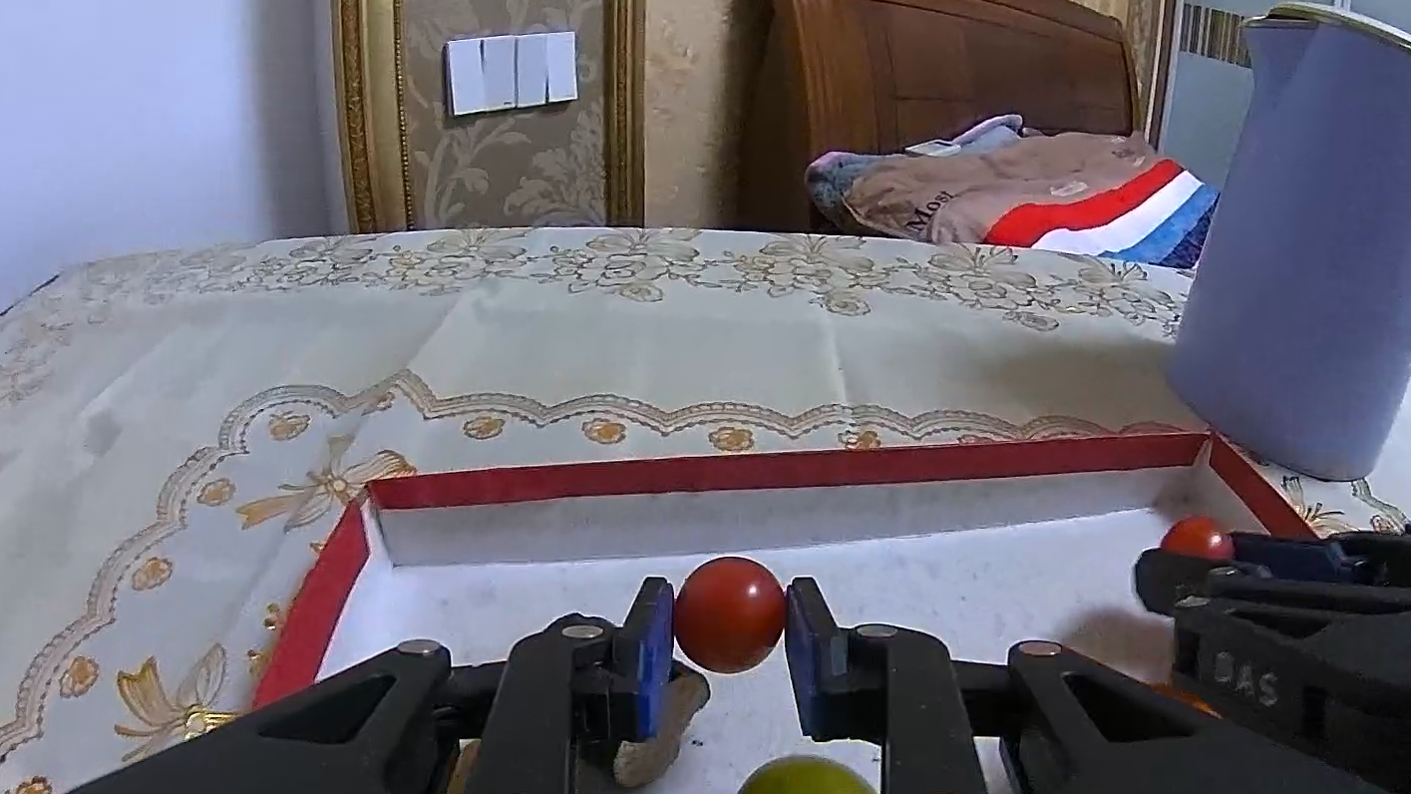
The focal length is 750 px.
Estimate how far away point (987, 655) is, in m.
0.208
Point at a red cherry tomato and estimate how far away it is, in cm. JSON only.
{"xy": [732, 601], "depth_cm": 13.8}
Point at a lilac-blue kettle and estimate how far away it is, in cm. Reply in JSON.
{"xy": [1346, 237], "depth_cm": 26.0}
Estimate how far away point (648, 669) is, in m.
0.102
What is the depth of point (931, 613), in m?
0.223
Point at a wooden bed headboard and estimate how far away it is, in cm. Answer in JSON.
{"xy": [892, 44], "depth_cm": 119.7}
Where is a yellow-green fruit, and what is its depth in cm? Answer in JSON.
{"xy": [787, 782], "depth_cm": 14.2}
